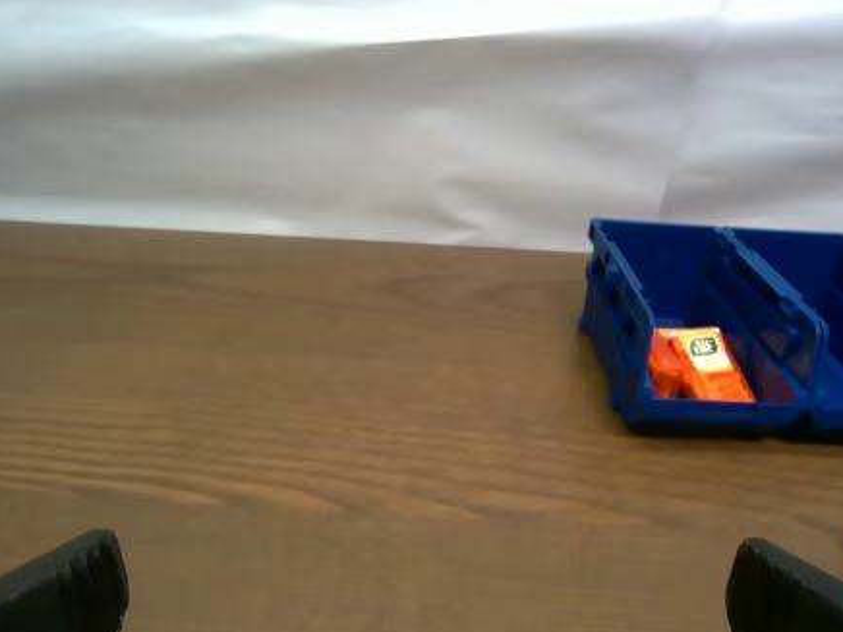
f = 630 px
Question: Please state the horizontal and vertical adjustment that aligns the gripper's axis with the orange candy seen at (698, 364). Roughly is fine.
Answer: Aligning the claw with the orange candy seen at (698, 364) in the end effector's frame takes 6 inches to the right and 4 inches down.

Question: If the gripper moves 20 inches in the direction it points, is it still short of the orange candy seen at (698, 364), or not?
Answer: nope

